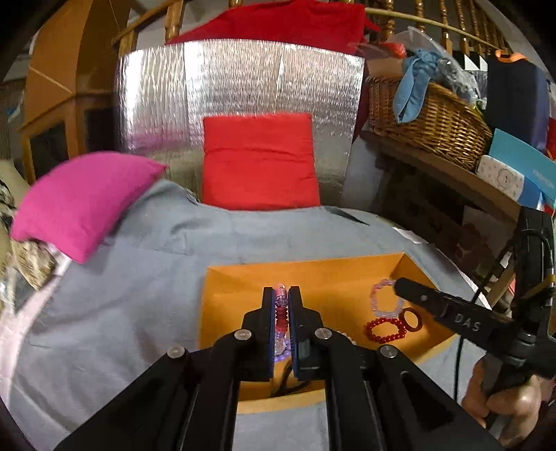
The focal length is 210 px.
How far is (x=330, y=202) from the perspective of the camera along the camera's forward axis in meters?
0.99

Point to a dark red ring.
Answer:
[410, 319]

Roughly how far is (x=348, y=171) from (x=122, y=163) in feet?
2.94

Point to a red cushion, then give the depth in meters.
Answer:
(261, 163), 0.676 meters

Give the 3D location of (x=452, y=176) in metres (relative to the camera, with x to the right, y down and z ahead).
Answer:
(0.468, -0.165, 0.409)

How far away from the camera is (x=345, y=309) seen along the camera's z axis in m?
0.32

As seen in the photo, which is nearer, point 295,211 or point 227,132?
point 295,211

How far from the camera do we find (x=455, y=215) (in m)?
0.63

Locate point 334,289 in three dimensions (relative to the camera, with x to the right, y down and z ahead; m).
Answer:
(0.100, 0.092, 0.359)

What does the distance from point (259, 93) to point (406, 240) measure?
2.346 feet

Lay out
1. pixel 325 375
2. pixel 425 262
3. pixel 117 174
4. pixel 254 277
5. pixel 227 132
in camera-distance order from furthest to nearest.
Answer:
pixel 227 132 → pixel 425 262 → pixel 117 174 → pixel 254 277 → pixel 325 375

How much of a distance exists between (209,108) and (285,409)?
34.70 inches

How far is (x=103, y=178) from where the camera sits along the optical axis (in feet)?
1.10

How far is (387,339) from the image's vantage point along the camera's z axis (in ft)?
0.86

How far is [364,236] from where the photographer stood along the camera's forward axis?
0.53 metres

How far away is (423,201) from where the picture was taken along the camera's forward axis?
0.77 meters

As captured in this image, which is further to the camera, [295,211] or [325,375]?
[295,211]

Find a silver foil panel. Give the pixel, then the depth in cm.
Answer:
[236, 80], 62.0 cm

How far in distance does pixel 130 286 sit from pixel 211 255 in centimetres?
17.8

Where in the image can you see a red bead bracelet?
(386,330)

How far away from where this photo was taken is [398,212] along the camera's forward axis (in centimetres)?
94.0

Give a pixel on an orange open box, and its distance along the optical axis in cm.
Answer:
(313, 274), 34.4 cm

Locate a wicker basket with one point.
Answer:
(427, 121)
